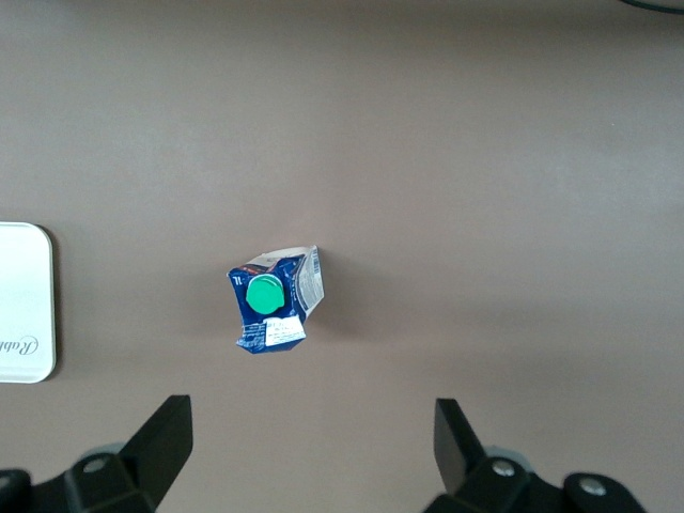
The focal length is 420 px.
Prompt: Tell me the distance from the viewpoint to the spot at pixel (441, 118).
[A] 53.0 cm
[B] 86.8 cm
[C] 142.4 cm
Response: [A] 53.0 cm

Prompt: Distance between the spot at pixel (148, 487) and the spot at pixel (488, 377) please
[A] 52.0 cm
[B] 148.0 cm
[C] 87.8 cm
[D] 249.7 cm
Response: [A] 52.0 cm

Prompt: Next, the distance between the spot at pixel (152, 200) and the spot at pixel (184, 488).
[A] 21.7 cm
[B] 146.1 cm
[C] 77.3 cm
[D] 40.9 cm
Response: [D] 40.9 cm

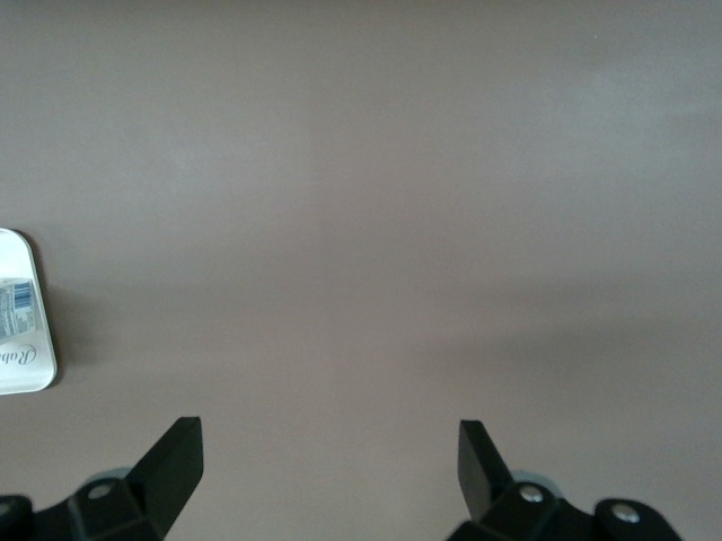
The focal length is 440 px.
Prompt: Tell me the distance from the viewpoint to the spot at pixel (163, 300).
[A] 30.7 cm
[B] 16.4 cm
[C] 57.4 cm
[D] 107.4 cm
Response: [C] 57.4 cm

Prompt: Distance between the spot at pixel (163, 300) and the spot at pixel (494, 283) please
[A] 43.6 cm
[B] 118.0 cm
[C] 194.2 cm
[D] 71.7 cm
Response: [A] 43.6 cm

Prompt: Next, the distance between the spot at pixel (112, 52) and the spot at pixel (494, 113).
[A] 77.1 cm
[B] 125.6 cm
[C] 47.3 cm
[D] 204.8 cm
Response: [C] 47.3 cm

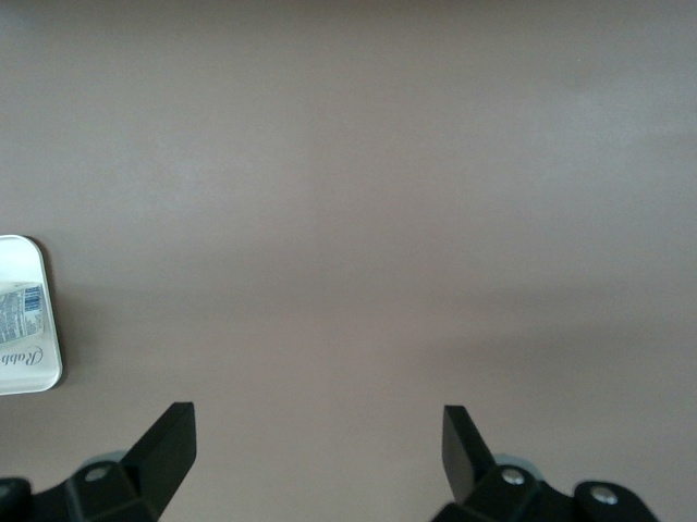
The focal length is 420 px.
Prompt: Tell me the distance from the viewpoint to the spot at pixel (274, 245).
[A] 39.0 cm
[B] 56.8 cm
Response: [B] 56.8 cm

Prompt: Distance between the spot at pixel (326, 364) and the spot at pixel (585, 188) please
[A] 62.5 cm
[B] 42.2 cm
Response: [B] 42.2 cm

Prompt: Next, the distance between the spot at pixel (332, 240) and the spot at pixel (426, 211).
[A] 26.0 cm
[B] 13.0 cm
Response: [B] 13.0 cm

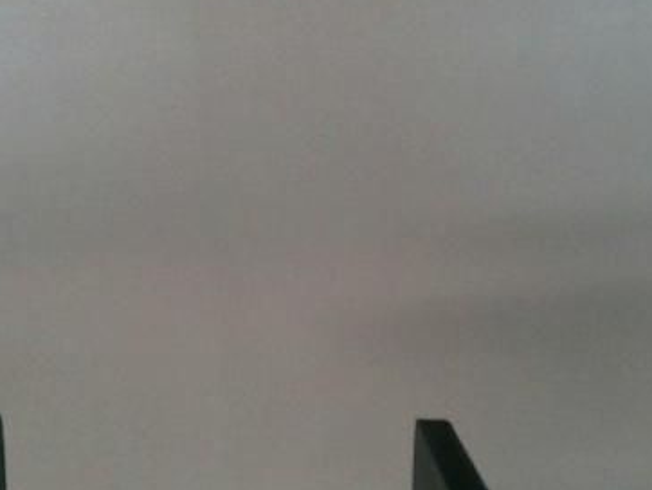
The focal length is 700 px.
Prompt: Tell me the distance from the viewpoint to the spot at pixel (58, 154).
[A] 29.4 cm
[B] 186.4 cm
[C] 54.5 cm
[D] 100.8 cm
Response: [C] 54.5 cm

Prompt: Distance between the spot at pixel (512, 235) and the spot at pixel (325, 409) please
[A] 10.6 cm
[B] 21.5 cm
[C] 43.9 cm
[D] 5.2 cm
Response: [B] 21.5 cm

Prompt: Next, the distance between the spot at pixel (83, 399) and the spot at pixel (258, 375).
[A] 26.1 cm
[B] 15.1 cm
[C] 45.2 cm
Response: [B] 15.1 cm

